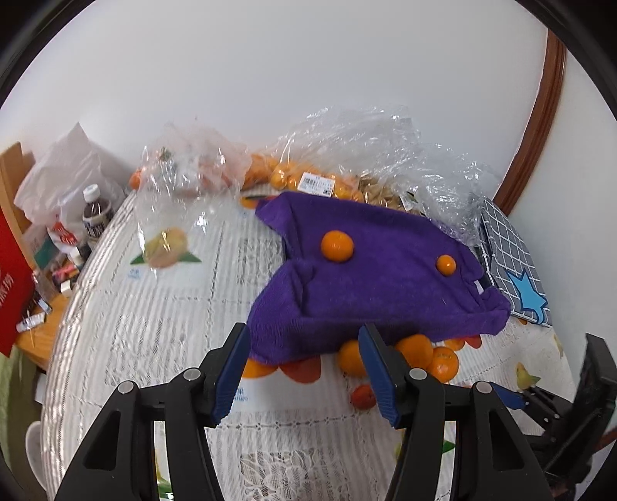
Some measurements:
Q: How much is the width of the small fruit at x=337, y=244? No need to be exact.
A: 4 cm
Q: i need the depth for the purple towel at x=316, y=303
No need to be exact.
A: 24 cm
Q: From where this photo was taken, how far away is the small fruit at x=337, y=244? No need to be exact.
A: 28 cm
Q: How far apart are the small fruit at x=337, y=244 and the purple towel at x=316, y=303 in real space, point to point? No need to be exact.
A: 8 cm
